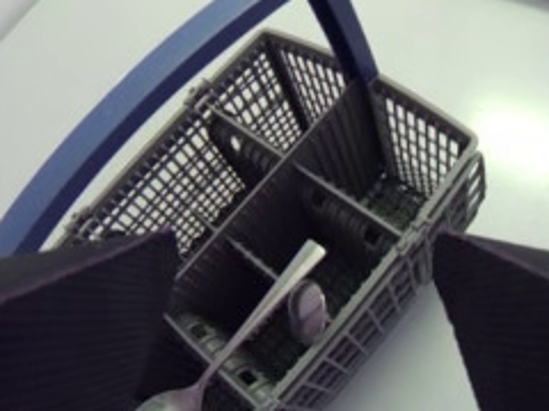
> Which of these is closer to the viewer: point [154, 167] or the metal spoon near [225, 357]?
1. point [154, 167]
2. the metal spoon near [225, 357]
2
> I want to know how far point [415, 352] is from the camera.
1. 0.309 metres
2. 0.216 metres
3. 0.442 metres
1
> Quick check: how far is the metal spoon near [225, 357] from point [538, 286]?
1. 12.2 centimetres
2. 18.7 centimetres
2
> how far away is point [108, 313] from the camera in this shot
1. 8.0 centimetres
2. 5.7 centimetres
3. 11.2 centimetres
1
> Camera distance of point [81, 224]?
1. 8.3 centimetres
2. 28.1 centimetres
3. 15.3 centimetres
2
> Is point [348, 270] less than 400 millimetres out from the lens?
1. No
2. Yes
2
